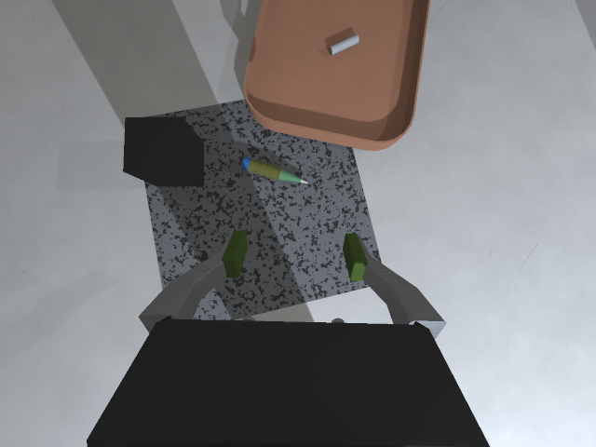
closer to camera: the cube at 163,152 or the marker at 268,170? The cube.
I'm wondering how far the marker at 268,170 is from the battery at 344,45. About 20.8 cm.
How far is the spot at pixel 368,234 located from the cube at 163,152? About 25.7 cm.
